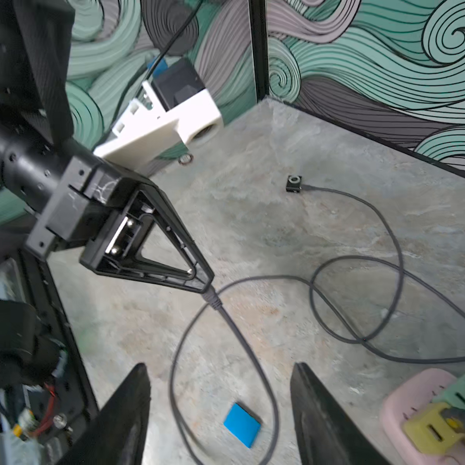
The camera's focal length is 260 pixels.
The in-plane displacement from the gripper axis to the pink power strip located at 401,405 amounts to 209 millimetres right and 210 millimetres down.
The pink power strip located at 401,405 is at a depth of 295 millimetres.
